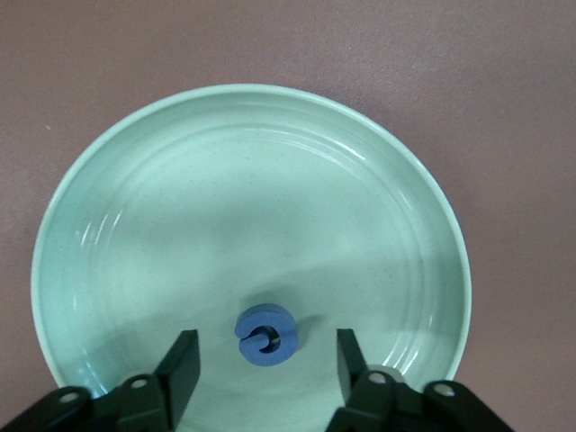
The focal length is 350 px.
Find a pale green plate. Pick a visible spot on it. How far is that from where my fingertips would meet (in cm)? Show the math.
Where the fingertips would meet: at (267, 344), depth ≈ 16.4 cm
Pale green plate: at (230, 198), depth ≈ 17.0 cm
Forward = object depth - fingertip depth = 17.0 - 16.4 = 0.6 cm
Right of the fingertips ≈ -1.8 cm
Down from the fingertips ≈ -6.9 cm
Distance = √(forward² + right² + down²) = √(0.6² + (-1.8)² + (-6.9)²) = 7.2 cm
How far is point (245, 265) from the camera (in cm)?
17.6
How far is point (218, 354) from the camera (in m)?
0.184
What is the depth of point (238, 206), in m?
0.170
